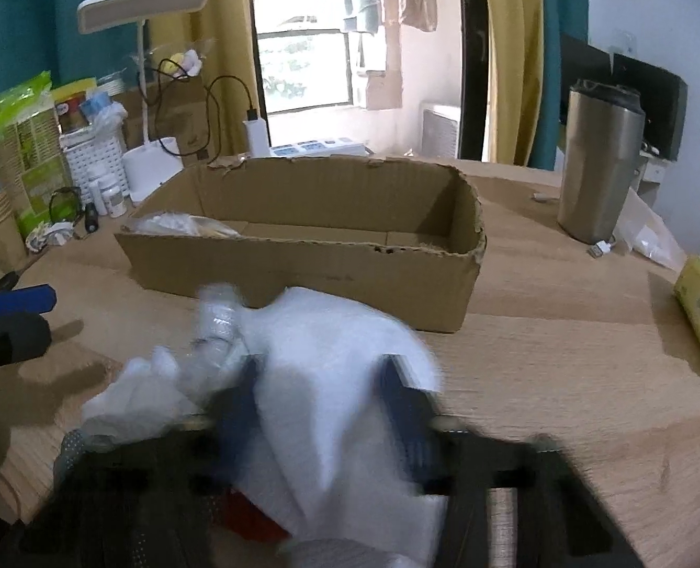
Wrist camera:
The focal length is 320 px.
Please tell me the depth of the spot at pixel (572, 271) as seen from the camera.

24.3 centimetres

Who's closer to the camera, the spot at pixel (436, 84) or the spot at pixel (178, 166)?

the spot at pixel (178, 166)

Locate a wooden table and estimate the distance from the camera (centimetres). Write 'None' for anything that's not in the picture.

(559, 354), 17.9 centimetres

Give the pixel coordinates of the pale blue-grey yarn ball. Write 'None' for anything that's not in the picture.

None

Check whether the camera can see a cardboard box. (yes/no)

yes

